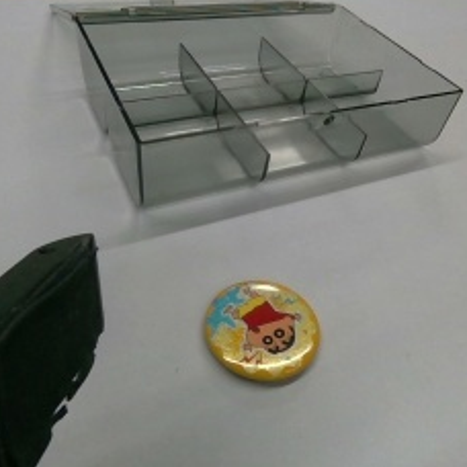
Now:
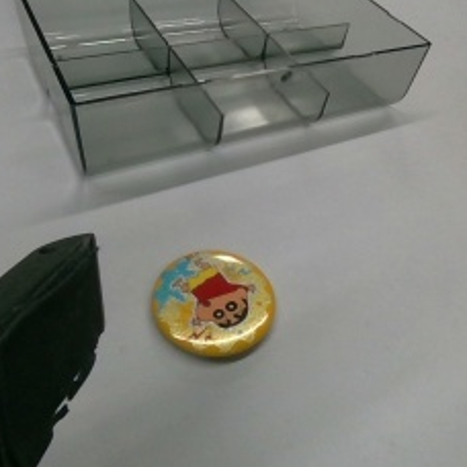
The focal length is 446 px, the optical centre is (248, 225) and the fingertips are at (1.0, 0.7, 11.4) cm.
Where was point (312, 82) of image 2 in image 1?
[351, 126]
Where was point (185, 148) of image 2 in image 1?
[232, 184]
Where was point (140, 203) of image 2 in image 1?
[190, 234]
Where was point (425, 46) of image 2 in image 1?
[456, 92]
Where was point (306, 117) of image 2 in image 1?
[343, 157]
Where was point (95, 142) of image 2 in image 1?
[152, 177]
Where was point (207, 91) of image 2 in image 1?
[254, 132]
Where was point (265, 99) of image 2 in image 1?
[305, 140]
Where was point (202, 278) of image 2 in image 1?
[251, 306]
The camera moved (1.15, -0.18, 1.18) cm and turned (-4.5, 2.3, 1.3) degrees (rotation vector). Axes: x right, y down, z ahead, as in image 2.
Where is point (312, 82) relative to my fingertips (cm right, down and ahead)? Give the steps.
Same point in image 1: (351, 126)
Lens distortion: small
Without the rotation = (351, 126) rotated by (4.5, -2.3, -1.3) degrees = (332, 87)
Shift in x = 332 − 312 = 20 px
Pixels from centre = 332 − 248 = 84 px
Depth = (focal length × move right − pixels from centre × move ahead) ÷ shift = (446 × 1.15 − 84 × 1.18) ÷ 20 = (512.9 − 99.12) ÷ 20 = 413.78 ÷ 20 = 20.7 cm
Right of the camera = (x − centre x) × depth ÷ focal length = (312 − 248) × 20.7 ÷ 446 = 3.0 cm
Down from the camera = (y − centre y) × depth ÷ focal length = (82 − 225) × 20.7 ÷ 446 = -6.6 cm
From the fingertips = (right, down, depth) − fingertips = (3.0, -6.6, 20.7) − (1.0, 0.7, 11.4) = (2.0, -7.3, 9.3) cm
Between the fingers? no
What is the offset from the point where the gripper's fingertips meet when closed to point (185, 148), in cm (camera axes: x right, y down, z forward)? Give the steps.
Same point in image 1: (232, 184)
Lens distortion: small
Without the rotation = (232, 184) rotated by (4.5, -2.3, -1.3) degrees = (212, 149)
Shift in x = 212 − 185 = 27 px
Pixels from centre = 212 − 248 = -36 px
Depth = (focal length × move right − pixels from centre × move ahead) ÷ shift = (446 × 1.15 − (-36) × 1.18) ÷ 27 = (512.9 − (-42.48)) ÷ 27 = 555.38 ÷ 27 = 20.6 cm
Right of the camera = (x − centre x) × depth ÷ focal length = (185 − 248) × 20.6 ÷ 446 = -2.9 cm
Down from the camera = (y − centre y) × depth ÷ focal length = (148 − 225) × 20.6 ÷ 446 = -3.6 cm
From the fingertips = (right, down, depth) − fingertips = (-2.9, -3.6, 20.6) − (1.0, 0.7, 11.4) = (-3.9, -4.3, 9.2) cm
Between the fingers? no
